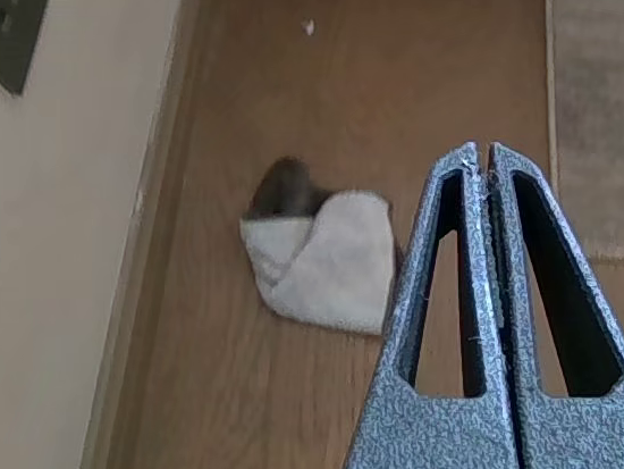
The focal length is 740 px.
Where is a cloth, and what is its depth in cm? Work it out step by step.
Location: (322, 261)
Endpoints: (300, 321), (331, 191)
Apparent size = √((331 - 300)² + (321 - 191)²) = 134 px
True size ≈ 13.9 cm
Distance from the camera = focal length · true size / apparent size = 740 · 13.9 / 134 = 76.8 cm
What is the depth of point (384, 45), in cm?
87.9
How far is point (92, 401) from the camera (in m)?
0.63
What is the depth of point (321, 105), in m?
0.84
